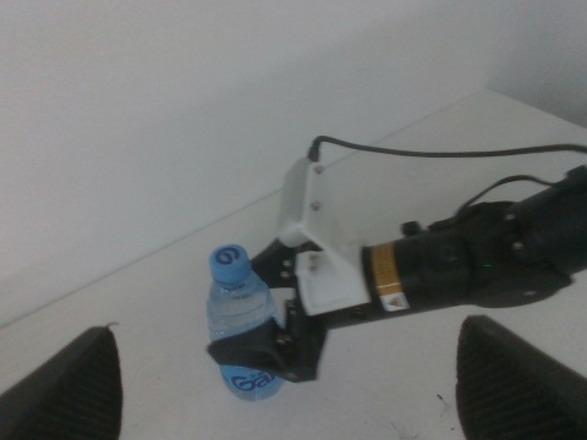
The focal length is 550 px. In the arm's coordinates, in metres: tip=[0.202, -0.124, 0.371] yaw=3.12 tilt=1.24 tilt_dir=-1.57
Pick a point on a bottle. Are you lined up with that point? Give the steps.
Bottle: pixel (241, 304)
Going straight down, the gripper lands: below the image
Gap right in the image ≈ -0.046 m
Gap up in the image ≈ 0.211 m
Image right, in the arm's axes = (cos(yaw), sin(yaw)) = (cos(3.12), sin(3.12)) = (-1.000, 0.022)
Image up, in the arm's axes = (-sin(yaw), cos(yaw)) = (-0.022, -1.000)
Move = gap right × image right + gap up × image up = -0.046 × (-1.000, 0.022) + 0.211 × (-0.022, -1.000) = (0.041, -0.212) m
Target = tip + move = (0.202, -0.124) + (0.041, -0.212) = (0.243, -0.336) m
Distance to move = √(0.041² + (-0.212)²) = 0.216 m
Lined up (within 0.02 m)? 0.216 ≥ 0.02, so no
